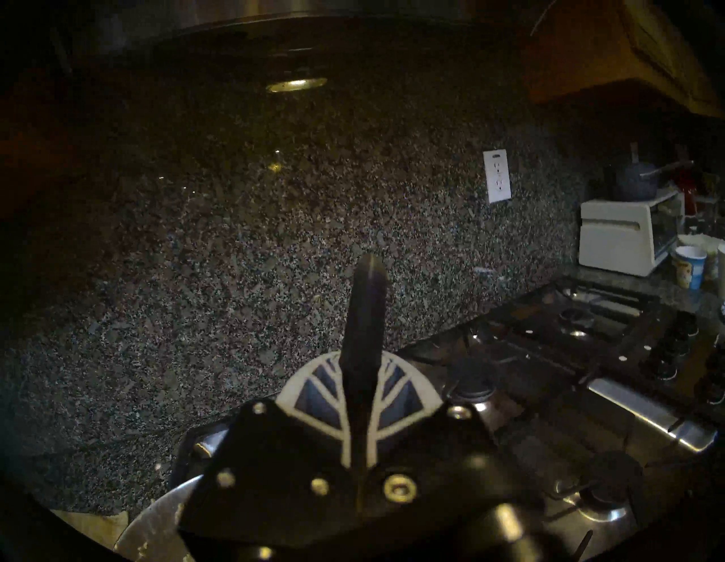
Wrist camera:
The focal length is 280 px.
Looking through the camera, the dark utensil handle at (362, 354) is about 4 inches away.
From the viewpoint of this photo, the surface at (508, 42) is 20 inches away.
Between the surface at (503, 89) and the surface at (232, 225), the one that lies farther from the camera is the surface at (503, 89).
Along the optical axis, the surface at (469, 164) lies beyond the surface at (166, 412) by 4 inches.
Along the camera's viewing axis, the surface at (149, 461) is 15 inches out.
